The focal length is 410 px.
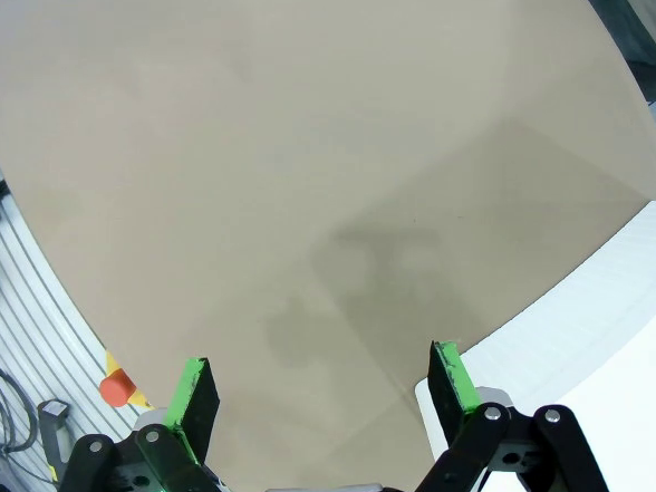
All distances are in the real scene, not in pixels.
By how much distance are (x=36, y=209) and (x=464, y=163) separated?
1.392 ft

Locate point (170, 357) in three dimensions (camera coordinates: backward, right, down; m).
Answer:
(-0.352, -0.148, 0.104)

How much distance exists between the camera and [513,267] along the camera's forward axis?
30.1 centimetres

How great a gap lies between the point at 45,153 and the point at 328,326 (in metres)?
0.344

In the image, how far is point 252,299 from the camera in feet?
1.103

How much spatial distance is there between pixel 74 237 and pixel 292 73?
265 mm

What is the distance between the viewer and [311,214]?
32.0 centimetres

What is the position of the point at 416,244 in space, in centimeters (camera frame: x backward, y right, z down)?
(-31.2, 6.9, -0.1)

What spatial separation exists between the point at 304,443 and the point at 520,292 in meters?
0.231

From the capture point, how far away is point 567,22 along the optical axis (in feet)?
0.884

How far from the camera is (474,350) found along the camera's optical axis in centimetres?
30.6

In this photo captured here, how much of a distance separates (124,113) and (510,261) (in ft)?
1.192

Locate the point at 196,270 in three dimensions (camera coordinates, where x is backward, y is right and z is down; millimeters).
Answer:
(-341, -114, 21)

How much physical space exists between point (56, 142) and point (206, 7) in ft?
0.682

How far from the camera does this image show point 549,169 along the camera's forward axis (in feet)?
0.943

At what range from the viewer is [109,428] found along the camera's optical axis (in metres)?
0.507

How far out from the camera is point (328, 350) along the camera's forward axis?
1.089 ft

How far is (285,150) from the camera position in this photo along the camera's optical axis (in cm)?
31.8
